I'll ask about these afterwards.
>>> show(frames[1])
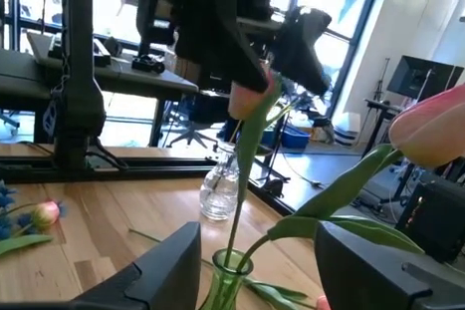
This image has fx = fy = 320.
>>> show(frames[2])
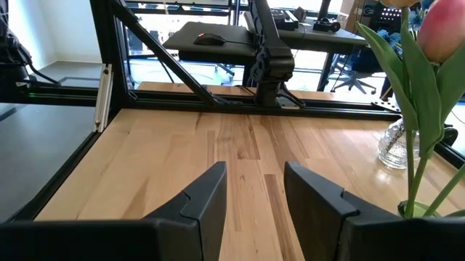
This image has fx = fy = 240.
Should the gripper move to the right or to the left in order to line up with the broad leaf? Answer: right
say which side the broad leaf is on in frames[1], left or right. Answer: left
